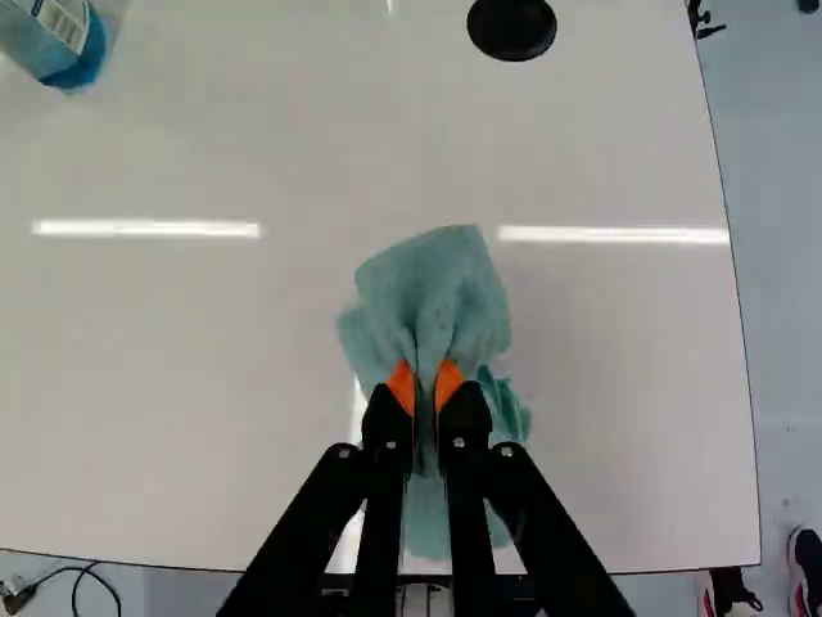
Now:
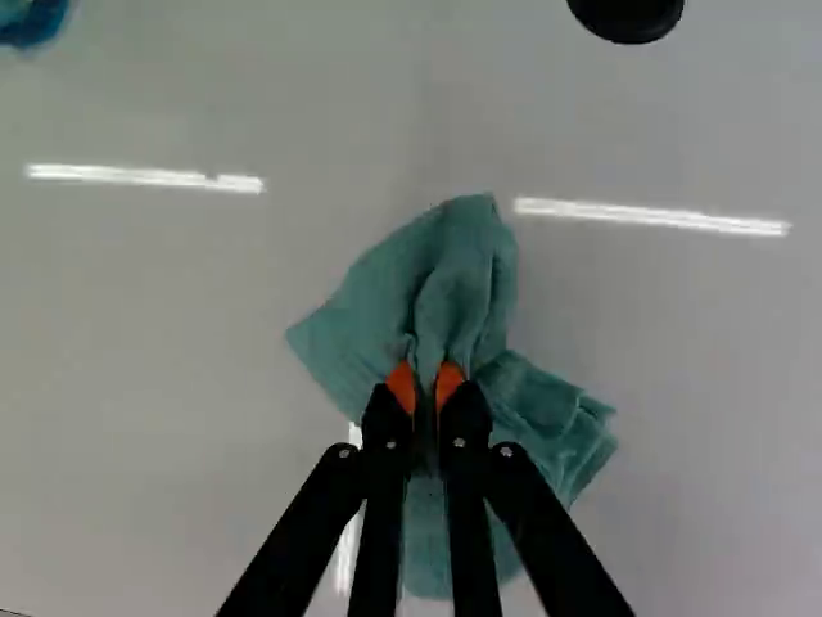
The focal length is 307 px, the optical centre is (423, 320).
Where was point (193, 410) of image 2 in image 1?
[194, 341]
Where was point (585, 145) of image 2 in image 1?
[489, 132]
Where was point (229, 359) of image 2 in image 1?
[224, 300]
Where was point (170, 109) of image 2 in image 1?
[183, 123]
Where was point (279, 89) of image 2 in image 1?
[263, 107]
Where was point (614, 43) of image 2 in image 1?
[506, 61]
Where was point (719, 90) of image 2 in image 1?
[588, 86]
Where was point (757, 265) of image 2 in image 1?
[632, 207]
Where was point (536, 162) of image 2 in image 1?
[454, 146]
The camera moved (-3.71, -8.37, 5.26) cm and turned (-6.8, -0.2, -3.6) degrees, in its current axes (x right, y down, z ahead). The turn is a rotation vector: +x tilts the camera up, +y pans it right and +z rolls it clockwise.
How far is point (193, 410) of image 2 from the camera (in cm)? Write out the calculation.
Match in image 1: (194, 341)
Lens distortion: small
Corrected for the turn = (194, 341) rotated by (6.8, 0.2, 3.6) degrees = (196, 290)
Disparity in y = 290 - 410 = -120 px
Pixels from centre = 290 - 320 = -30 px
Depth = (focal length * move down - pixels from centre * move ahead) / disparity = (307 * (-8.37) - (-30) * 5.26) / (-120) = (-2569.59 - (-157.8)) / (-120) = -2411.79 / (-120) = 20.1 cm
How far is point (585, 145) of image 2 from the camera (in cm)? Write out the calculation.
Match in image 1: (489, 132)
Lens distortion: small
Corrected for the turn = (489, 132) rotated by (6.8, 0.2, 3.6) degrees = (510, 83)
Disparity in x = 510 - 585 = -75 px
Pixels from centre = 510 - 423 = 87 px
Depth = (focal length * move right - pixels from centre * move ahead) / disparity = (307 * (-3.71) - 87 * 5.26) / (-75) = (-1138.97 - 457.62) / (-75) = -1596.59 / (-75) = 21.3 cm
